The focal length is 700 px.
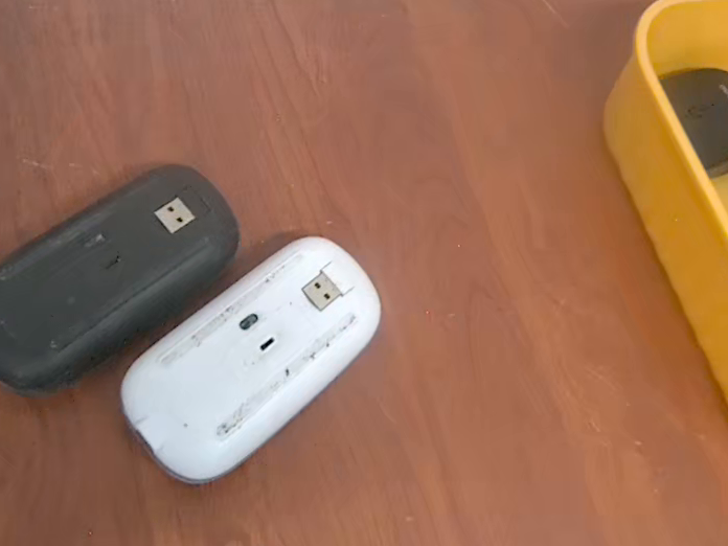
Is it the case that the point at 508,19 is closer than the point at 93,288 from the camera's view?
No

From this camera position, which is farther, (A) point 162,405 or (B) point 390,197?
(B) point 390,197

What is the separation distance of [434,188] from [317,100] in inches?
3.04

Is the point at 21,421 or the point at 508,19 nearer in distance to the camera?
the point at 21,421

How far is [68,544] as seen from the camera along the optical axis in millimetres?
274

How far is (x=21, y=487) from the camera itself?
27.9 centimetres

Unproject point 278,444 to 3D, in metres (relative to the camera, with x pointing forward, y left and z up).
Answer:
(0.300, 0.035, -0.065)

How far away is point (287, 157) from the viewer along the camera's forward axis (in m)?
0.356

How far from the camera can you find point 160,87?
1.183 feet

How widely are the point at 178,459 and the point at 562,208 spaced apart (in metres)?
0.225

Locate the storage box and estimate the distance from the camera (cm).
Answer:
[695, 251], 32.9 cm

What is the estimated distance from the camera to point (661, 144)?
1.107 feet

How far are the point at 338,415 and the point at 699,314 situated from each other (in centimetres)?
18.2

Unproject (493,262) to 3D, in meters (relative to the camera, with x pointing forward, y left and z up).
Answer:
(0.353, -0.066, 0.006)

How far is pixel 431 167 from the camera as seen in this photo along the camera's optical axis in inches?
14.56

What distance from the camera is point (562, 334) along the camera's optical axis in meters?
0.342

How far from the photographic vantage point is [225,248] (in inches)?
12.09

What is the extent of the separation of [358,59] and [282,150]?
74 millimetres
